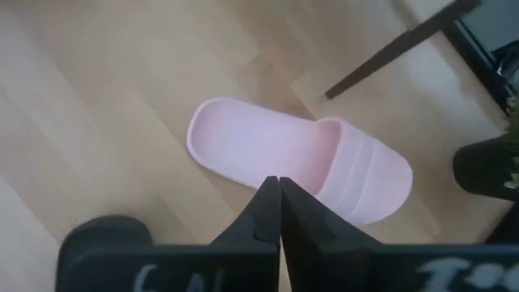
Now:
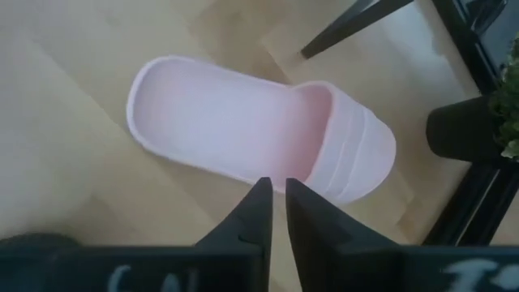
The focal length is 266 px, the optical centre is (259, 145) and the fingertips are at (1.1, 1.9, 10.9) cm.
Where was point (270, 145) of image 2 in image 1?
[293, 167]
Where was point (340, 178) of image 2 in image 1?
[351, 196]
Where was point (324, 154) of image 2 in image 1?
[336, 175]
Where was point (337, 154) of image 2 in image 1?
[347, 176]
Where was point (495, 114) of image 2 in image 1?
[511, 151]
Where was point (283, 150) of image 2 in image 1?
[303, 171]
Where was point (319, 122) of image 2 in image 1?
[332, 149]
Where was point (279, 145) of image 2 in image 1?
[300, 167]
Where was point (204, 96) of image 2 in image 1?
[244, 127]
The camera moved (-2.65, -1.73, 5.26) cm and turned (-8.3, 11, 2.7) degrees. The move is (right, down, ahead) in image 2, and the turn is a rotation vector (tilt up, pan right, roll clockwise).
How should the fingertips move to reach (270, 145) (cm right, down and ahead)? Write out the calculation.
Same point in image 1: (293, 167)
Lens distortion: small
Corrected for the turn = (293, 167) rotated by (8.3, -11, -2.7) degrees = (242, 128)
Disparity in x = 242 - 270 = -28 px
Pixels from centre = 242 - 259 = -17 px
Depth = (focal length * move right - pixels from centre * move ahead) / disparity = (266 * (-2.65) - (-17) * 5.26) / (-28) = (-704.9 - (-89.42)) / (-28) = -615.48 / (-28) = 22.0 cm
Right of the camera = (x - centre x) * depth / focal length = (270 - 259) * 22.0 / 266 = 0.9 cm
Down from the camera = (y - centre y) * depth / focal length = (145 - 145) * 22.0 / 266 = 0.0 cm
Offset = (right, down, depth) - fingertips = (0.9, 0.0, 22.0) - (1.1, 1.9, 10.9) = (-0.2, -1.9, 11.1) cm
Would the fingertips close on that exact spot? no
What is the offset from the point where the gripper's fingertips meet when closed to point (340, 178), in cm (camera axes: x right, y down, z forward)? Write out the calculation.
Same point in image 1: (351, 196)
Lens distortion: small
Corrected for the turn = (351, 196) rotated by (8.3, -11, -2.7) degrees = (297, 152)
Disparity in x = 297 - 340 = -43 px
Pixels from centre = 297 - 259 = 38 px
Depth = (focal length * move right - pixels from centre * move ahead) / disparity = (266 * (-2.65) - 38 * 5.26) / (-43) = (-704.9 - 199.88) / (-43) = -904.78 / (-43) = 21.0 cm
Right of the camera = (x - centre x) * depth / focal length = (340 - 259) * 21.0 / 266 = 6.4 cm
Down from the camera = (y - centre y) * depth / focal length = (178 - 145) * 21.0 / 266 = 2.6 cm
Offset = (right, down, depth) - fingertips = (6.4, 2.6, 21.0) - (1.1, 1.9, 10.9) = (5.3, 0.7, 10.1) cm
Would the fingertips close on that exact spot? no
